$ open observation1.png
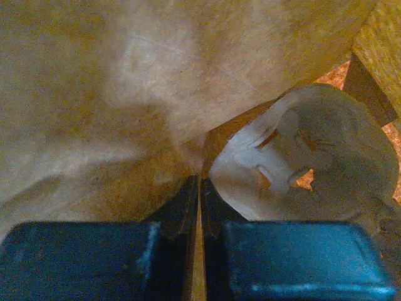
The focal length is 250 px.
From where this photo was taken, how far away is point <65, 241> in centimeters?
3.3
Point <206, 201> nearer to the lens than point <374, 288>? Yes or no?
No.
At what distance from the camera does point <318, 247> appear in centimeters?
3.2
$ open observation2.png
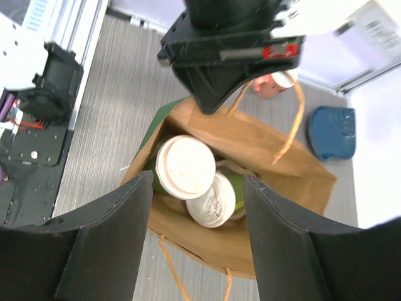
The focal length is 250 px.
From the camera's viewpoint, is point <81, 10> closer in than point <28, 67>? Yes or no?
No.
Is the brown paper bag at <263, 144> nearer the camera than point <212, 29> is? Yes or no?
No.
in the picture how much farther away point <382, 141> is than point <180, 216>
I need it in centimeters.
26.4
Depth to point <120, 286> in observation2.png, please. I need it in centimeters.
9.3
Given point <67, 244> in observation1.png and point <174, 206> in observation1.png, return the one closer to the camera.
point <67, 244> in observation1.png
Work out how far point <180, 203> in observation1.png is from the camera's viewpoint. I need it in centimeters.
9.6
